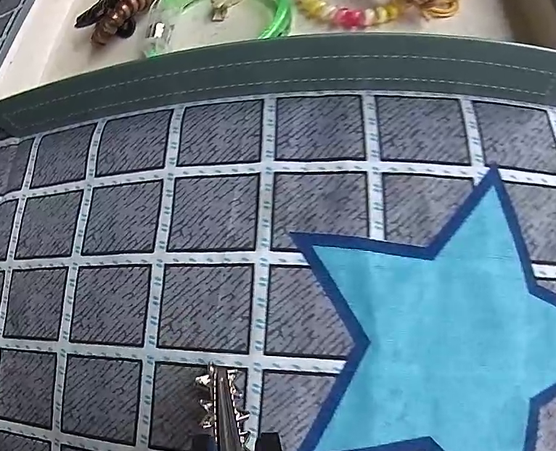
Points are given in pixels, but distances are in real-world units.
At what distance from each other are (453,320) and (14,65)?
265 mm

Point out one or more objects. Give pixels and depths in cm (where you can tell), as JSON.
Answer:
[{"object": "silver star hair clip", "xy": [223, 415]}, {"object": "green bangle", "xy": [222, 3]}, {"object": "blue star", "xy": [447, 342], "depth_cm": 14.5}, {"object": "grey-green jewelry tray", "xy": [280, 70], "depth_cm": 18.5}]

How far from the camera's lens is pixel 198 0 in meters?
0.235

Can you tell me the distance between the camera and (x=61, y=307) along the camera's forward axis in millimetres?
179

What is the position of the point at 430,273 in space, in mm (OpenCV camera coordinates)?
(55, 15, 156)

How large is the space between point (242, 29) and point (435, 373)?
184mm

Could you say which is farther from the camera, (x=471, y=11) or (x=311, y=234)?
(x=471, y=11)

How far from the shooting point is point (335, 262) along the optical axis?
16.4 centimetres

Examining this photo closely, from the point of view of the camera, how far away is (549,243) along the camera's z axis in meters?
0.152

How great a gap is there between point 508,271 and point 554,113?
0.279ft

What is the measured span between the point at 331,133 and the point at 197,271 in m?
0.080

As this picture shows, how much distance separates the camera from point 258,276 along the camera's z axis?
6.58 inches

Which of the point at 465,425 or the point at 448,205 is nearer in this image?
the point at 465,425

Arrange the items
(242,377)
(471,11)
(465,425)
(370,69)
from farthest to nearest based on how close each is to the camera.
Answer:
(471,11) > (370,69) > (242,377) > (465,425)

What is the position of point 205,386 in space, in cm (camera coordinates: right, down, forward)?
(-2.6, 5.8, 15.2)

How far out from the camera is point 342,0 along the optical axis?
213 mm

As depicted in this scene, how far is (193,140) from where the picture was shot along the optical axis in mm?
197

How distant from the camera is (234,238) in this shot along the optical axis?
0.175 m
